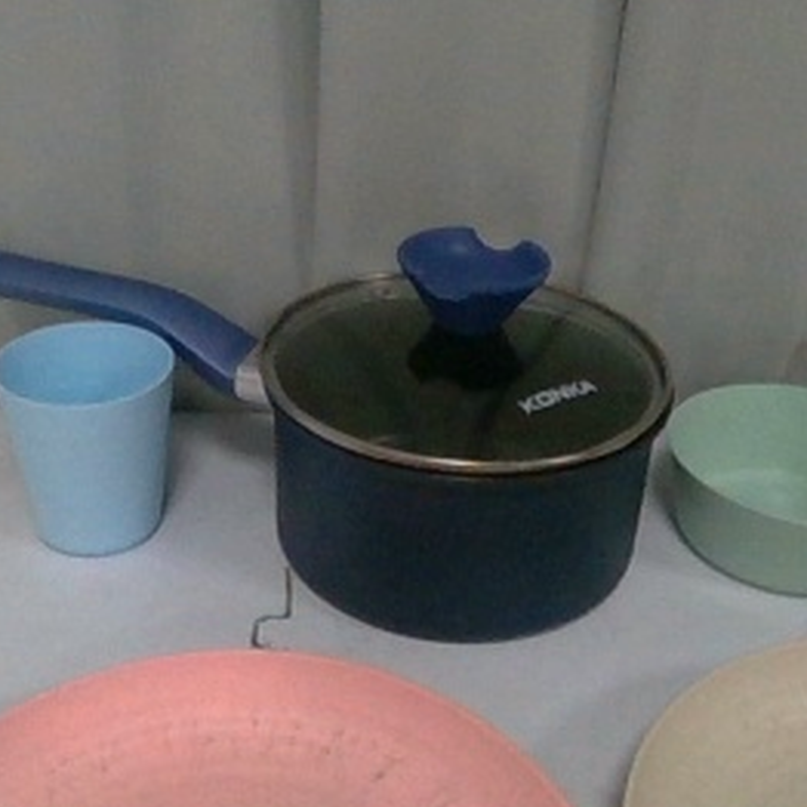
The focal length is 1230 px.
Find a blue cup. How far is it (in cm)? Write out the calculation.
Position in the image: (63, 364)
Edges: (83, 321), (83, 552)
Span in the image = 552 − 321 = 231 px
True span ≈ 10.2 cm
Distance from the camera = focal length × true span / span in the image = 1230 × 10.2 / 231 = 54.3 cm
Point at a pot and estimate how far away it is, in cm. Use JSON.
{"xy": [466, 494], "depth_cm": 45.5}
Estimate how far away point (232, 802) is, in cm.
42.2
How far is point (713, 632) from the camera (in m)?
0.510
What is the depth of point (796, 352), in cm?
61.2
